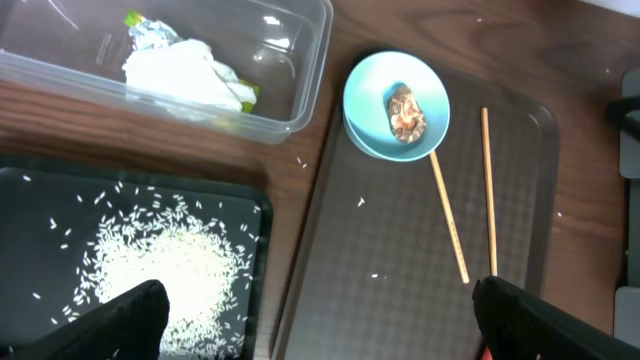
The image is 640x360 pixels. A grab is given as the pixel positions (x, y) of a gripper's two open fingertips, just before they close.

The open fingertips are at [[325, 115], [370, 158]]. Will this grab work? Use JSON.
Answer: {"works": false, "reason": "blocked"}

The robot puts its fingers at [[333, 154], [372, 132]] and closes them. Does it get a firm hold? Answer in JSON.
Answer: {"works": true}

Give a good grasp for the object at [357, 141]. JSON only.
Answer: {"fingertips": [[337, 142], [357, 130]]}

